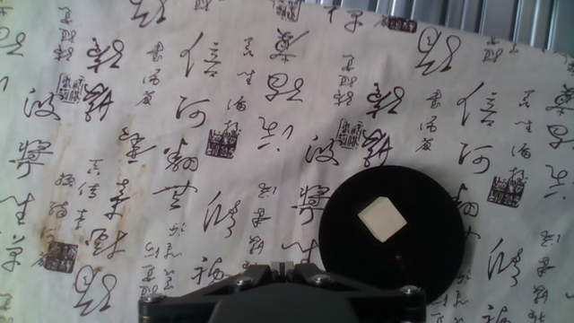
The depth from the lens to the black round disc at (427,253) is 42 cm.
